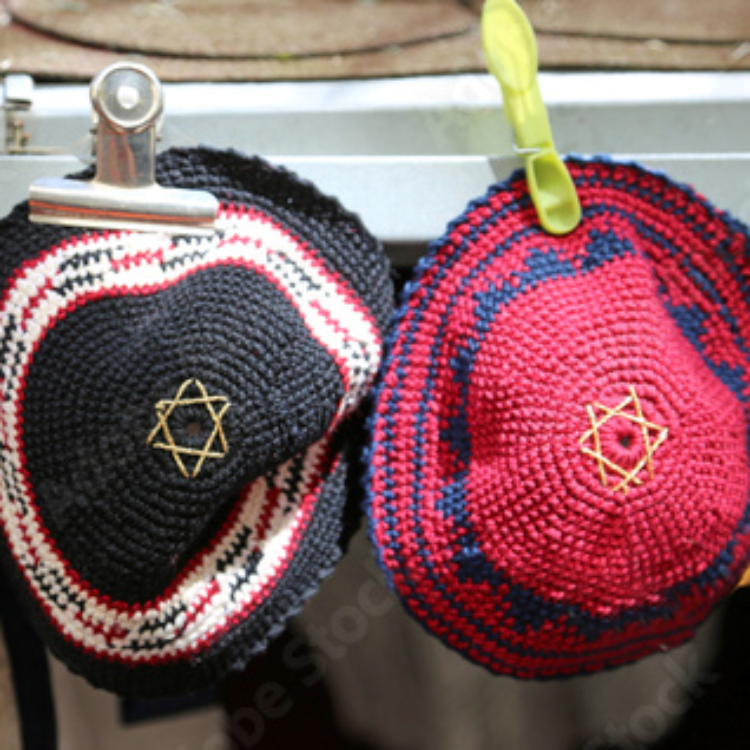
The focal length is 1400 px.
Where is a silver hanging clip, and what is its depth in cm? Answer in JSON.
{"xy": [123, 166], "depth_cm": 39.5}
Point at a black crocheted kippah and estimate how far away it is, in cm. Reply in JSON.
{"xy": [170, 418], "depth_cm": 39.0}
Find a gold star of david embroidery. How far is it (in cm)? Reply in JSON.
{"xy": [642, 432], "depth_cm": 40.8}
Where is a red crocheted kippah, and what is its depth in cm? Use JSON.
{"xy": [576, 425], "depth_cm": 40.7}
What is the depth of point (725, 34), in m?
0.518
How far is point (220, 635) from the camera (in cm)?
42.6
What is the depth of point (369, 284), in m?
0.425
